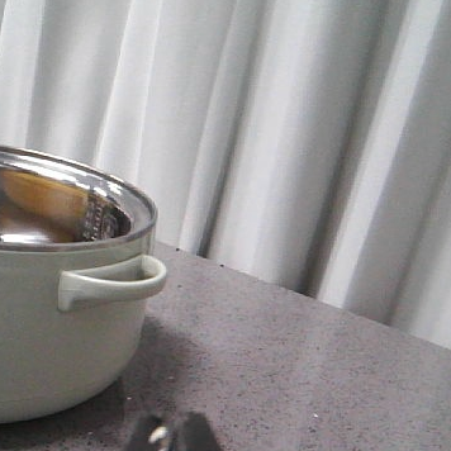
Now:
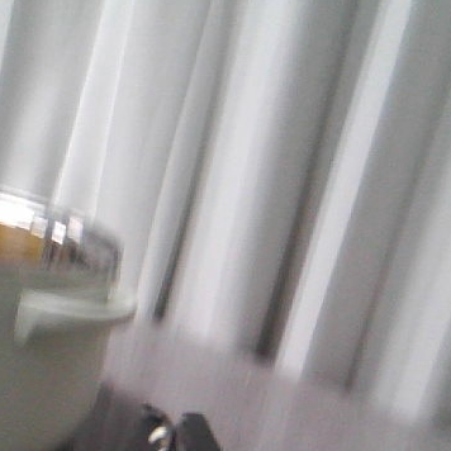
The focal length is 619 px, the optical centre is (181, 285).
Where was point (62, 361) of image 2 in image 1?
[100, 320]
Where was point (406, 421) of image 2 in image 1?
[445, 348]
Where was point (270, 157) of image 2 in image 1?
[311, 89]
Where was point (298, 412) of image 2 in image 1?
[336, 342]
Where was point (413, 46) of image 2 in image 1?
out of view
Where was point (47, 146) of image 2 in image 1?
[92, 81]
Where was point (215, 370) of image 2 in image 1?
[258, 302]
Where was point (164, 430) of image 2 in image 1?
on the gripper
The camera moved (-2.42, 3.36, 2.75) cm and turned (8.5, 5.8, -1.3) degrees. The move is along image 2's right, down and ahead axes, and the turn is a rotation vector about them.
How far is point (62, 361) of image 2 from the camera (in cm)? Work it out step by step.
Match in image 1: (100, 320)
Lens distortion: small
With the camera's turn undone = (100, 320) rotated by (-8.5, -5.8, 1.3) degrees = (31, 413)
Disparity in y = 413 - 361 = 52 px
Pixels from centre = 413 - 285 = 128 px
Depth = (focal length · move down - pixels from centre · move ahead) / disparity = (619 · 3.36 - 128 · 2.75) / 52 = (2079.84 - 352) / 52 = 1727.84 / 52 = 33.2 cm
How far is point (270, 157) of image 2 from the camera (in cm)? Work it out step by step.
Match in image 1: (311, 89)
Lens distortion: small
With the camera's turn undone = (311, 89) rotated by (-8.5, -5.8, 1.3) degrees = (247, 191)
Disparity in y = 191 - 157 = 34 px
Pixels from centre = 191 - 285 = -94 px
Depth = (focal length · move down - pixels from centre · move ahead) / disparity = (619 · 3.36 - (-94) · 2.75) / 34 = (2079.84 - (-258.5)) / 34 = 2338.34 / 34 = 68.8 cm
